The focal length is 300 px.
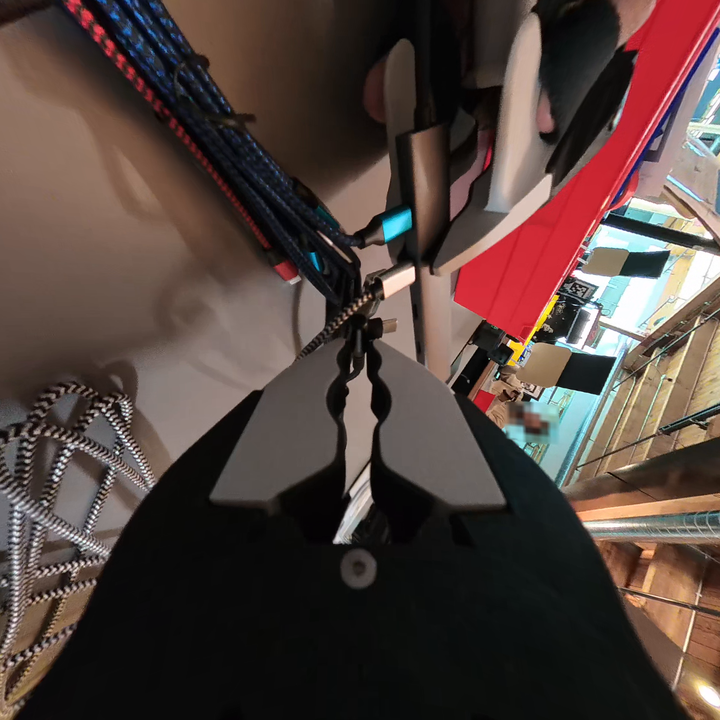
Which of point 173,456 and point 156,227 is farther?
point 173,456

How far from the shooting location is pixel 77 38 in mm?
67

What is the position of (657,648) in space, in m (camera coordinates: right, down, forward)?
(0.464, 0.450, 0.472)

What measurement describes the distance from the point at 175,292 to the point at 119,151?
1.71 inches

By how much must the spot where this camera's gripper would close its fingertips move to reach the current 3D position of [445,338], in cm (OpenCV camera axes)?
(4.6, -0.4, 1.6)

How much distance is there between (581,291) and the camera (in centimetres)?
308.1

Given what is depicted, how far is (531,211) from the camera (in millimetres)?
120

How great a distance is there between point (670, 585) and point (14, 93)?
525.8 cm

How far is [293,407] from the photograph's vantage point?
90 mm

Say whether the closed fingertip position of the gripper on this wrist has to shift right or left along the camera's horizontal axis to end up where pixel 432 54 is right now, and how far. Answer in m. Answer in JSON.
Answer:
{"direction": "right", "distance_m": 0.028}

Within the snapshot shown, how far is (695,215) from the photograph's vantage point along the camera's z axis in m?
0.795

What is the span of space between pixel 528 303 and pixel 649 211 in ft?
20.675

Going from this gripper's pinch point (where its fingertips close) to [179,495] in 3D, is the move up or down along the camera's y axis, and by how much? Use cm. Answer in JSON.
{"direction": "down", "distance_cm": 3.6}

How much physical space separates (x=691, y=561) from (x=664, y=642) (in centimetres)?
453.3

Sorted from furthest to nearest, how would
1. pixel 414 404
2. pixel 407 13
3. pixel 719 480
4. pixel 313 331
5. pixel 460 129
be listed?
pixel 719 480, pixel 313 331, pixel 460 129, pixel 407 13, pixel 414 404

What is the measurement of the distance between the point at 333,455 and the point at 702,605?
5198 millimetres

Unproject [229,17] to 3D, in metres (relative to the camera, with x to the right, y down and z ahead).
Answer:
(-0.037, -0.097, 0.086)

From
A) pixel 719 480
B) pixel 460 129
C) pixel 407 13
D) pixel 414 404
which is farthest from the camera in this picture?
pixel 719 480

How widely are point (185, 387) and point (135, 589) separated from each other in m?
0.096

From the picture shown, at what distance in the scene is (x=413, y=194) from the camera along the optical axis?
0.356 ft

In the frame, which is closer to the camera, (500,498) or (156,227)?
(500,498)

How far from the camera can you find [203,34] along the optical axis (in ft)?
0.271

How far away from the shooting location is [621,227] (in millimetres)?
1283

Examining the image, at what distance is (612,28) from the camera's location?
9.1 centimetres

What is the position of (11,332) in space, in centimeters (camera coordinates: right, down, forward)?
(-9.4, -0.8, 8.1)

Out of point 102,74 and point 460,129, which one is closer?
point 102,74

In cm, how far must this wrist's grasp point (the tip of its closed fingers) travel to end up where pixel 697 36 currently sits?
23.4
